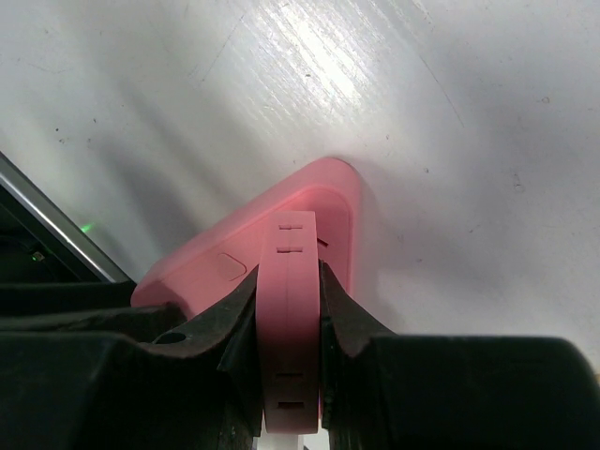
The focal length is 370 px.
Which is farther from the spot the photo was taken from, the spot at pixel (188, 306) or the plug near (292, 310)?
A: the spot at pixel (188, 306)
B: the plug near (292, 310)
-> A
In the actual world, the spot at pixel (188, 306) is how far from the plug near (292, 310)?
A: 19.9 centimeters
B: 6.0 centimeters
C: 10.9 centimeters
D: 36.2 centimeters
-> C
Judging from the image, how far is the spot at pixel (442, 169) from the spot at pixel (268, 196)?
A: 14.5 centimeters
B: 3.9 centimeters
C: 7.5 centimeters
-> C
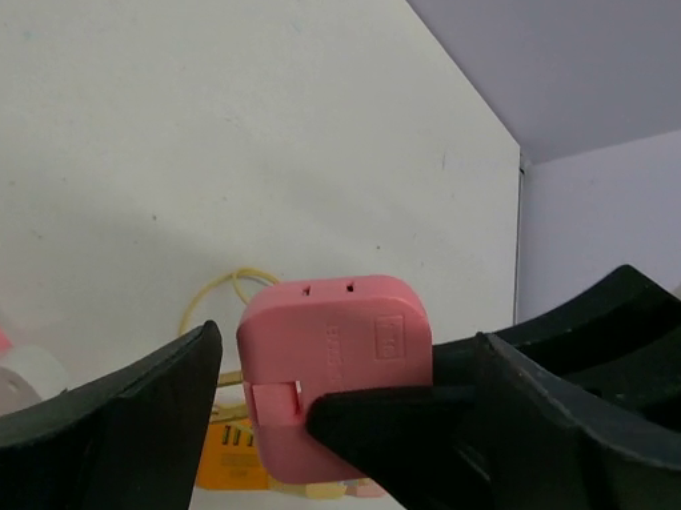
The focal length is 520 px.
Which is farther from the spot the photo was taken from, the flat pink plug near (329, 342) or the spot at pixel (300, 11)?
A: the flat pink plug near (329, 342)
B: the spot at pixel (300, 11)
-> B
In the actual world, the spot at pixel (337, 456) is how far from the flat pink plug near (329, 342)?
A: 6.2 centimeters
B: 4.0 centimeters
-> B
Judging from the image, how far is the spot at pixel (468, 36) from the spot at pixel (143, 197)?
A: 32.2 centimeters
B: 88.3 centimeters
C: 53.4 centimeters
-> C
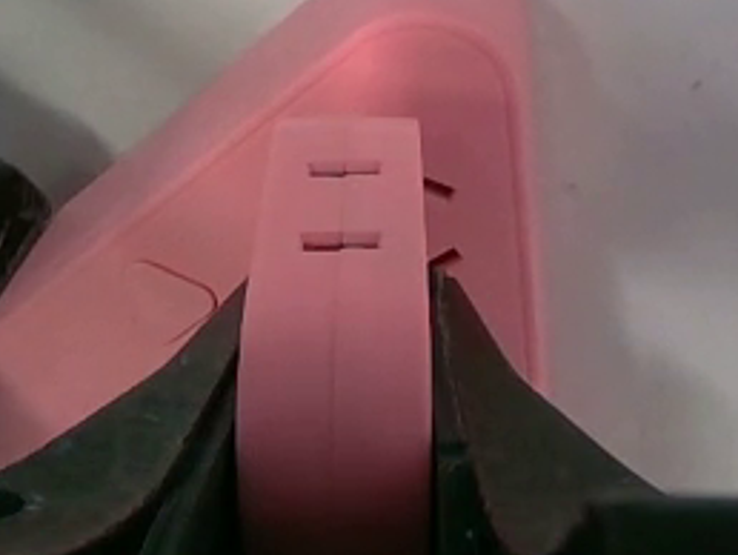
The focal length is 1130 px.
Which is farther from the spot the photo was taken from, the spot at pixel (702, 104) or the spot at pixel (533, 453)?
A: the spot at pixel (533, 453)
B: the spot at pixel (702, 104)
-> B
In the actual world, the pink strip near (333, 450) is how far from the pink plug near (341, 236)?
A: 2.5 centimeters
B: 1.2 centimeters
-> A
Judging from the image, how far is the spot at pixel (702, 104) from the spot at pixel (461, 233)?
A: 2.5 centimeters
B: 4.6 centimeters
C: 0.7 centimeters
D: 1.3 centimeters
-> B
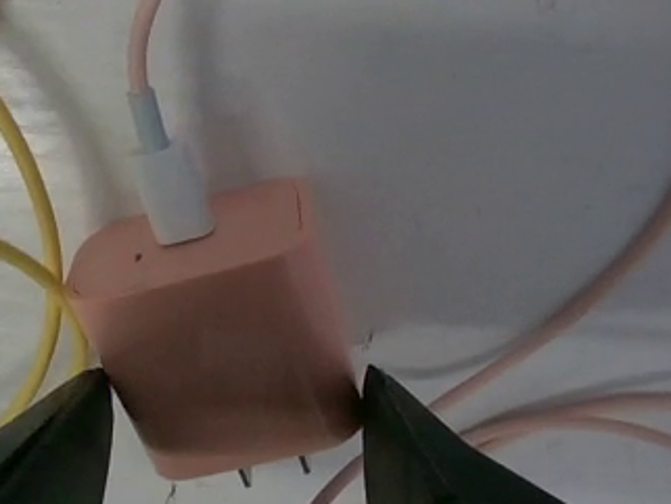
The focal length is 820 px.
In the actual world, the spot at pixel (458, 268) is how far from the pink plug near (216, 339)?
A: 5.4 centimeters
B: 1.4 centimeters
C: 2.7 centimeters
-> A
Judging from the image, how far is the spot at pixel (109, 32) from the spot at pixel (279, 189)?
A: 7.8 centimeters
B: 3.8 centimeters
C: 1.8 centimeters
-> B
